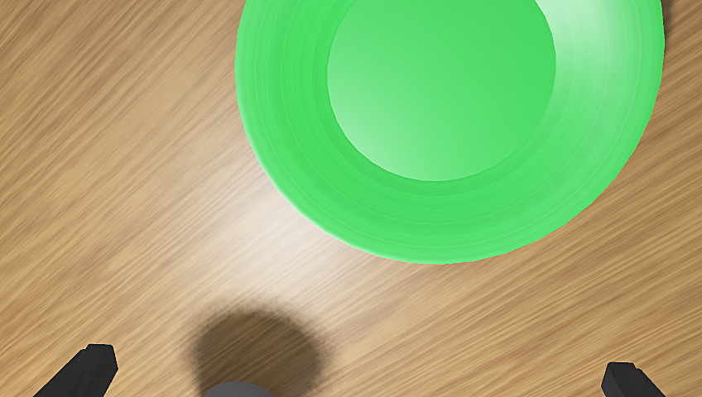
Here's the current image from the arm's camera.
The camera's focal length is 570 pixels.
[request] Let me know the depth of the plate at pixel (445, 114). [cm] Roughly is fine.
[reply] 29 centimeters
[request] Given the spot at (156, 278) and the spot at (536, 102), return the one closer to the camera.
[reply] the spot at (536, 102)
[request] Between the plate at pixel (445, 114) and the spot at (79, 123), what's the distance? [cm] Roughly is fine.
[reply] 19 centimeters
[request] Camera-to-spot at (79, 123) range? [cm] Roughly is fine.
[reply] 31 centimeters
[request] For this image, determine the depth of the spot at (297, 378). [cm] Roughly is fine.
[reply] 39 centimeters
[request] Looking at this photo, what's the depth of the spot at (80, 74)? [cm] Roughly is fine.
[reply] 29 centimeters
